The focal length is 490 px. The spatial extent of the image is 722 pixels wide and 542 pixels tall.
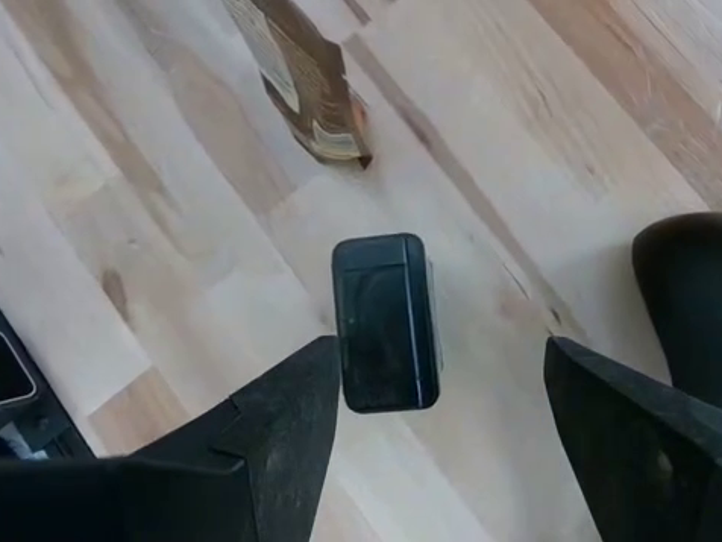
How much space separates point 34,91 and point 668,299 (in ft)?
1.104

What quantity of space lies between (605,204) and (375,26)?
147 mm

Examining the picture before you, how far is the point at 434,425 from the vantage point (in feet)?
0.765

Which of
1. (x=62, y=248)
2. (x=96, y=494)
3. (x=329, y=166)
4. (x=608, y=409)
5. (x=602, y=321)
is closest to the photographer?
(x=96, y=494)

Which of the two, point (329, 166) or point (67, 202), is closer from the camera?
point (329, 166)

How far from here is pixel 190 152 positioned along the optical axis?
26.6 cm

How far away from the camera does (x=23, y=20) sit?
0.949 feet

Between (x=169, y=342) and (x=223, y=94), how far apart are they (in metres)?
0.132

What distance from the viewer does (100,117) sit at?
0.907 feet

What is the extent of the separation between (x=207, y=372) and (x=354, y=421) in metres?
0.079

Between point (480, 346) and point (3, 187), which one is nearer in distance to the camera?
point (480, 346)

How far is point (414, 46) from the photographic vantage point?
0.819 ft

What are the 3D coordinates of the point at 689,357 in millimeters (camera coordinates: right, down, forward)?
(125, 33, 176)

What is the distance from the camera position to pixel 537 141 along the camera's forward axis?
0.235 metres

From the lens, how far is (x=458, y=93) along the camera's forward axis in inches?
9.60

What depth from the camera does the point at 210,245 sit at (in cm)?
26.0

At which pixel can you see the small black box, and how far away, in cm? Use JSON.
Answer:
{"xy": [386, 319], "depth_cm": 15.8}

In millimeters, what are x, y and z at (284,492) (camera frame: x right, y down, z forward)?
(-11, 32, 71)
